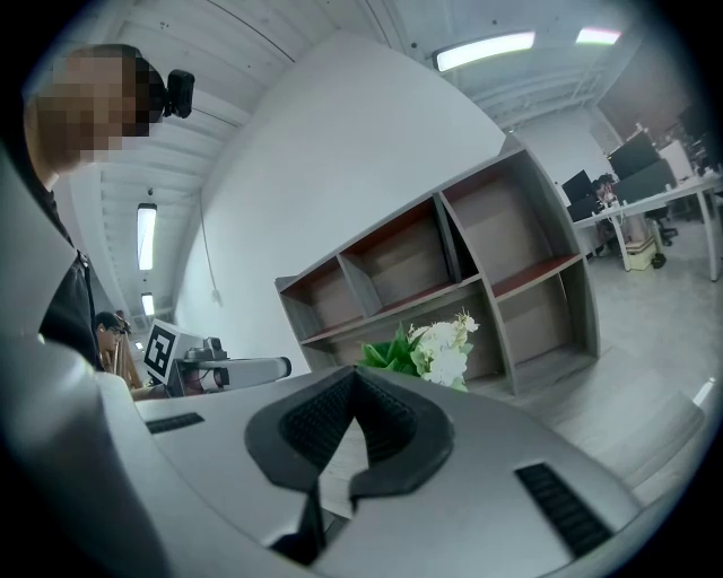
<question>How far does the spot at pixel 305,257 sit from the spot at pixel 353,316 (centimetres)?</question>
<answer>about 33 centimetres</answer>
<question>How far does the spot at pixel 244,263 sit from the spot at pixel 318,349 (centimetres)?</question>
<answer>about 76 centimetres</answer>
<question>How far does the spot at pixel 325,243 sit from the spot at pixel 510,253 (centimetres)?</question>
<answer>about 63 centimetres</answer>
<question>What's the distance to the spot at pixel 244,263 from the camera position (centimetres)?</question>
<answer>about 96 centimetres</answer>
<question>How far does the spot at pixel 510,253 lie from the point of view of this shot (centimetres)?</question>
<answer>about 39 centimetres</answer>
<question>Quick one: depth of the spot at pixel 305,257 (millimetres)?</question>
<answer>about 727 millimetres</answer>
